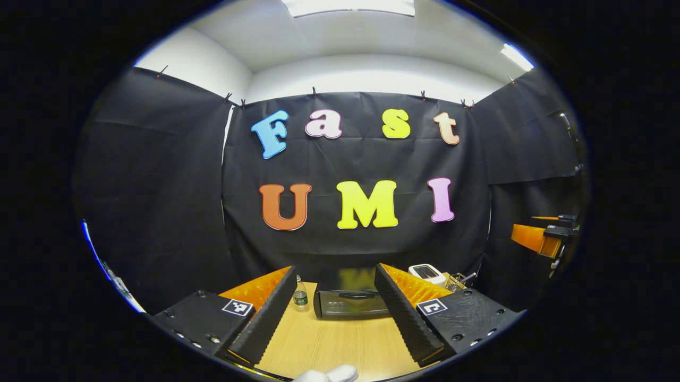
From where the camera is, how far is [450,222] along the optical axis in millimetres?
849

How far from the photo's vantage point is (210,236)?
0.736m

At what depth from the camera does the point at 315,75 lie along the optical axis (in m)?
1.250

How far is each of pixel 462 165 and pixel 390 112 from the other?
591mm

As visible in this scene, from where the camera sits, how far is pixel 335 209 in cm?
90.8

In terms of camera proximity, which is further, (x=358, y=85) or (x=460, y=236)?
(x=358, y=85)

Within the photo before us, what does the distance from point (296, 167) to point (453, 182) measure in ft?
3.054

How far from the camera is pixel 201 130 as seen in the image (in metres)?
0.667

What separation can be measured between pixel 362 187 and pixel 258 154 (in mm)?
660

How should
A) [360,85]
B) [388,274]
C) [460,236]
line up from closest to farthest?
[388,274] < [460,236] < [360,85]

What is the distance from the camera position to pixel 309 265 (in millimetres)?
875

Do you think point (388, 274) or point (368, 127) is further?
point (368, 127)

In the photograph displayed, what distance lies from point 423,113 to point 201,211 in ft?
5.025

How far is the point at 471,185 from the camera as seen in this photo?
30.96 inches

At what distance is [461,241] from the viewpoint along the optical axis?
783 mm

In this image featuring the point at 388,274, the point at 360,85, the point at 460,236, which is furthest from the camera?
the point at 360,85

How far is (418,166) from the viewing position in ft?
2.947

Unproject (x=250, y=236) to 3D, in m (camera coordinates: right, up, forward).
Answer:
(-0.525, -0.281, 0.895)

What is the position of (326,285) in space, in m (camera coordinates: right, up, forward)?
(-0.037, -0.351, 0.502)

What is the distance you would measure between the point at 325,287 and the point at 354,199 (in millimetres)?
543

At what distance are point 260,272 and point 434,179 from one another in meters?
1.273

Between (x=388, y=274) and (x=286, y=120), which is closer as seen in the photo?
(x=388, y=274)

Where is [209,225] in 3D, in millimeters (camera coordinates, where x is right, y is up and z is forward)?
(-727, -193, 744)
